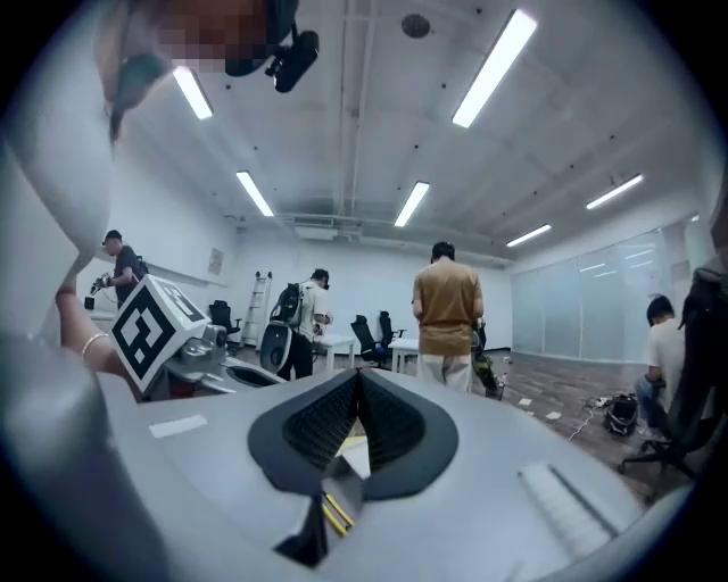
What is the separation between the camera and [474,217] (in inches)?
142.60

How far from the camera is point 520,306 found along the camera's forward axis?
10.978 feet

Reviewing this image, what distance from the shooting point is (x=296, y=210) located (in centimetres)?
366.0

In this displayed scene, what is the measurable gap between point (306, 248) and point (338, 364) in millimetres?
2702

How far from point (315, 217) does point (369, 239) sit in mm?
1217

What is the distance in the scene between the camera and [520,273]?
344.1 cm

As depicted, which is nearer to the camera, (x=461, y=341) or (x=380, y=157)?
(x=461, y=341)

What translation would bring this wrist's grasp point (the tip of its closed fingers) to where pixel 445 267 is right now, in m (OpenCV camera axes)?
(0.540, -0.160, 0.902)

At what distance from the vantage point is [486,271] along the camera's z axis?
391.7cm

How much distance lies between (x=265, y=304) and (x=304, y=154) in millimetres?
3146

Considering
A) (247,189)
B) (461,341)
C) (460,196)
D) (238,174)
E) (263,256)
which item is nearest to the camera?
(461,341)

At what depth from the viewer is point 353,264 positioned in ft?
13.01

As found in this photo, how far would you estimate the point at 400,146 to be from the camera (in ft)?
6.95

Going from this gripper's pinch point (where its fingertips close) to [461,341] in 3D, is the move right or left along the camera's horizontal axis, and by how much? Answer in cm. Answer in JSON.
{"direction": "right", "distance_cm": 59.8}

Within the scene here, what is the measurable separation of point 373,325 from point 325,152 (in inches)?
132.73

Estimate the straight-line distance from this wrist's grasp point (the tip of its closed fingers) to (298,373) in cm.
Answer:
164.9

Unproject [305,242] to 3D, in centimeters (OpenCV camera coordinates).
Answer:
(-132.6, -102.1, 400.1)

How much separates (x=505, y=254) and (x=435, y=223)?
2.19 m

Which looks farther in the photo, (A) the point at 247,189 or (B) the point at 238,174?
(A) the point at 247,189

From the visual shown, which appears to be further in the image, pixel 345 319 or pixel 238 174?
pixel 345 319

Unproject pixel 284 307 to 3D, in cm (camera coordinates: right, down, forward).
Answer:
(-70.0, 21.2, 152.0)

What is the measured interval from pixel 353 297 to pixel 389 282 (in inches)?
35.64

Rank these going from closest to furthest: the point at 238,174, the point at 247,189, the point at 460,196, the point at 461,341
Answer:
1. the point at 461,341
2. the point at 238,174
3. the point at 247,189
4. the point at 460,196

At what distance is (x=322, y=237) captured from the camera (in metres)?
3.80

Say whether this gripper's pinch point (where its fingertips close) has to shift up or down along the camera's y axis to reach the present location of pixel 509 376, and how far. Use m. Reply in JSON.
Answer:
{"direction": "down", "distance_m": 1.415}

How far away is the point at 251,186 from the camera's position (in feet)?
6.78

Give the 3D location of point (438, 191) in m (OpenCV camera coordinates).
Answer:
(1.560, -1.860, 3.010)
